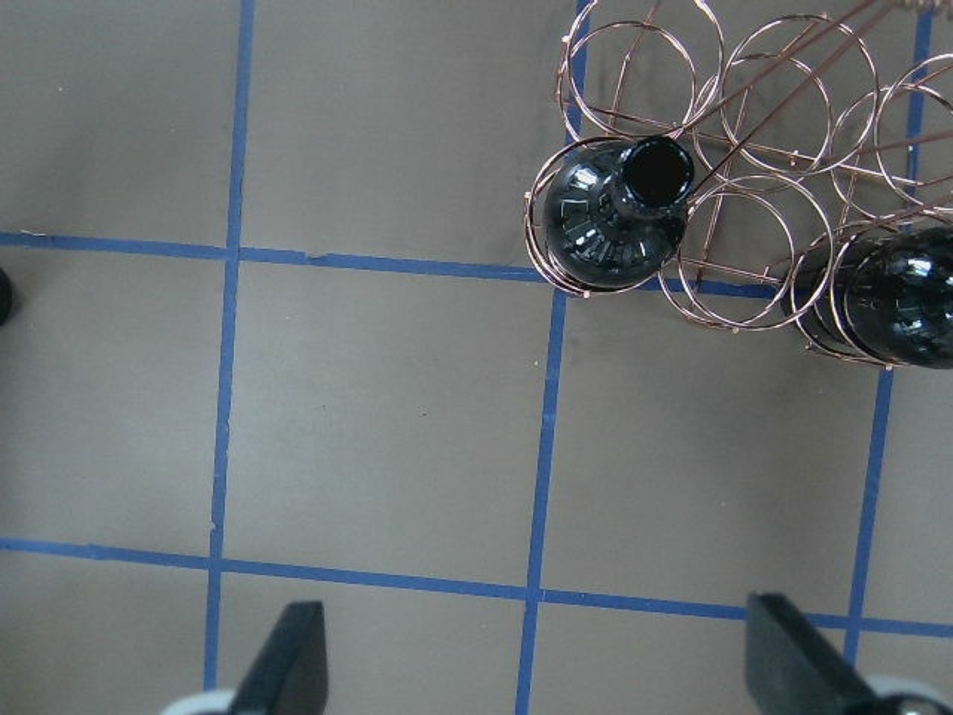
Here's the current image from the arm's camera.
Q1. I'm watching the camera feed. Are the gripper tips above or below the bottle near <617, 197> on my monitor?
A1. The gripper tips appear below the bottle near <617, 197> in the 2D image.

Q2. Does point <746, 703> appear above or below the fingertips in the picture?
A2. In the picture, point <746, 703> is below the fingertips.

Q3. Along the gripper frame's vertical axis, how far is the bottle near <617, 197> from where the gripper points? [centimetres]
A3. The gripper's vertical error to the bottle near <617, 197>, expressed in its own frame, is 11 cm up.

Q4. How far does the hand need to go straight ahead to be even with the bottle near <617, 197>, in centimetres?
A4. The axial distance from the jaws to the bottle near <617, 197> is 11 cm.

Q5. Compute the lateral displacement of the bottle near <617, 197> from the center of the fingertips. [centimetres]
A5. The off-center distance of the bottle near <617, 197> from the gripper centerline is 4 cm right.

